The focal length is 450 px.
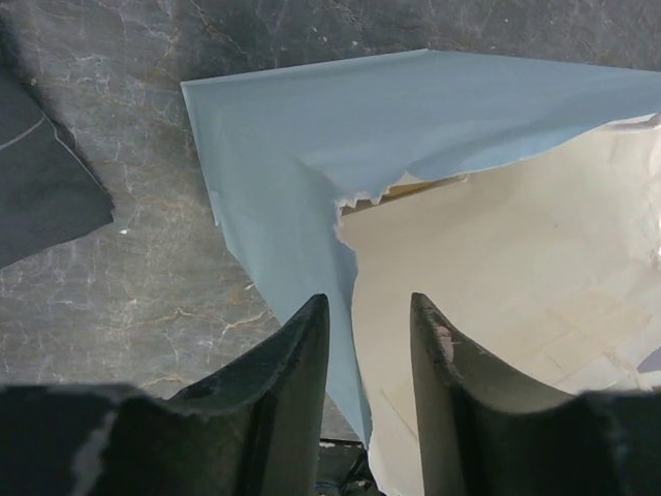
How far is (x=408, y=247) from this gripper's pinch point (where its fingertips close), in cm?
16.7

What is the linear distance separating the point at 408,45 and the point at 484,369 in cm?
35.4

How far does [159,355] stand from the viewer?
0.389 metres

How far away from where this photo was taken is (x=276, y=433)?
0.206 ft

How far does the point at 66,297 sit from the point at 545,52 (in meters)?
0.491

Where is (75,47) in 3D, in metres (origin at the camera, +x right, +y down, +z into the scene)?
(-0.152, -0.121, 0.283)

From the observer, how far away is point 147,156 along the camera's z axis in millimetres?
324

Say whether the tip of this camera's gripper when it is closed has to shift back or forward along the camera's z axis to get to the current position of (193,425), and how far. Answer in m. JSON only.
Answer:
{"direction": "back", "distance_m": 0.106}

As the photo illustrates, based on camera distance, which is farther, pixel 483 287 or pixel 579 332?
pixel 483 287

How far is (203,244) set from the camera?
36.7 cm

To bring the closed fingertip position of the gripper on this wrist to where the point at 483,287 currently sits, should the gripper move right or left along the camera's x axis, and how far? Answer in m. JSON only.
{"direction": "right", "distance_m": 0.081}

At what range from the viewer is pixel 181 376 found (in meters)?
0.407

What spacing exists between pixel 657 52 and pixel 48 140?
2.163ft

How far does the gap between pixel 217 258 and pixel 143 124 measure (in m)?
0.117

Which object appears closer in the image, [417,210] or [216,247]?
[417,210]

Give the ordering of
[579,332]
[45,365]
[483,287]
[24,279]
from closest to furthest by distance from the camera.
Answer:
[579,332], [483,287], [24,279], [45,365]

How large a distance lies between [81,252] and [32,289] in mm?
40

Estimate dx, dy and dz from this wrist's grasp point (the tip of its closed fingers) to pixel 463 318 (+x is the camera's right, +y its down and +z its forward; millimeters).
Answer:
(63, 21, 99)

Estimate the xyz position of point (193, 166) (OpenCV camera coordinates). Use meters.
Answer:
(-0.100, -0.060, 0.341)

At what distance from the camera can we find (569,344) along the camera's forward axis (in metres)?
0.221

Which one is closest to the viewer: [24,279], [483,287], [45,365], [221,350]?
[483,287]

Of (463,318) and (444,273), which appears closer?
(463,318)

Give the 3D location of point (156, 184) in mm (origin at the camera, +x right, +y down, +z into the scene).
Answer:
(-124, -46, 334)

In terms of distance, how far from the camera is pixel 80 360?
36.0 centimetres

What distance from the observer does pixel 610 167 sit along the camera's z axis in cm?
23.8

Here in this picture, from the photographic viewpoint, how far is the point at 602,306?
24.0cm

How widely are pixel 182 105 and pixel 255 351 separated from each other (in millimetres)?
267
